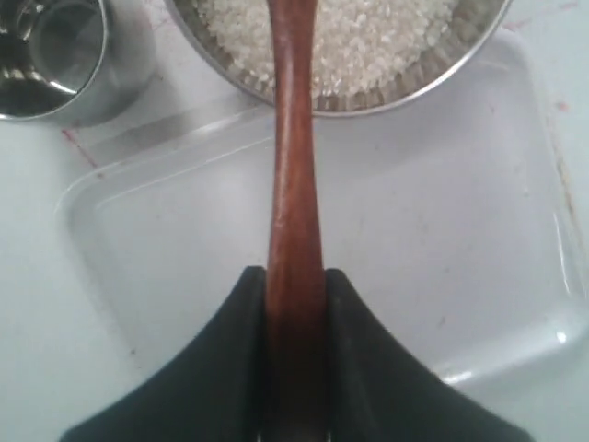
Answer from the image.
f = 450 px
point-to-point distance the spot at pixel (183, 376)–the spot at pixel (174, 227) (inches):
7
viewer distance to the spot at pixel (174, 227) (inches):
10
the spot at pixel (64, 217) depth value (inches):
9
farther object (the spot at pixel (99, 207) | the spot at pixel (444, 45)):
spot at pixel (99, 207)
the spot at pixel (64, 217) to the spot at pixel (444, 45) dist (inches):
8
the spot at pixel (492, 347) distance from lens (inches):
11
